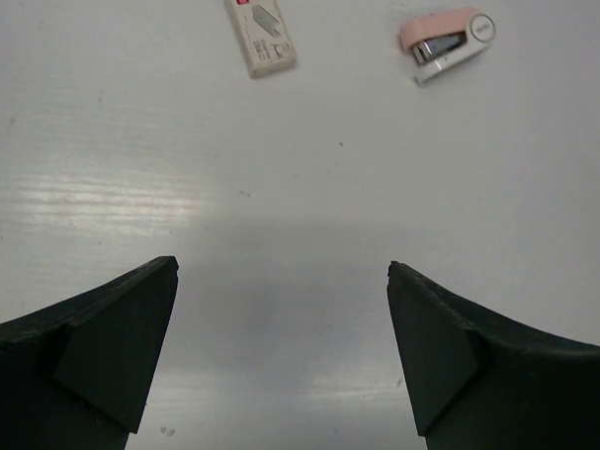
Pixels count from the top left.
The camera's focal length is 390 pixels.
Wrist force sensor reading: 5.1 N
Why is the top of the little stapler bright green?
It isn't green; it's pink.
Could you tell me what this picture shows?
Two dark gripper fingers reach over a pale, slightly marked surface with a small printed box and a mini stapler near the far edge.
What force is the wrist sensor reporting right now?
5.1 N
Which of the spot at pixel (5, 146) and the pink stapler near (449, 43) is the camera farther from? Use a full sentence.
Comparing the pink stapler near (449, 43) and the spot at pixel (5, 146), the more distant object is the pink stapler near (449, 43).
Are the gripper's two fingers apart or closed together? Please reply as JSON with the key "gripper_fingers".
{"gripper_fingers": "apart"}
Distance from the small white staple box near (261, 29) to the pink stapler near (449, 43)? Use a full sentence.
The pink stapler near (449, 43) and the small white staple box near (261, 29) sit about 134 millimeters from each other.
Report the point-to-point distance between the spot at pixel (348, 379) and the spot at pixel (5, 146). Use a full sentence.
In the real scene, the spot at pixel (348, 379) and the spot at pixel (5, 146) are separated by 263 millimeters, point to point.
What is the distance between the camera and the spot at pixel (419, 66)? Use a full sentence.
The distance between the lens and the spot at pixel (419, 66) is 290 millimeters.
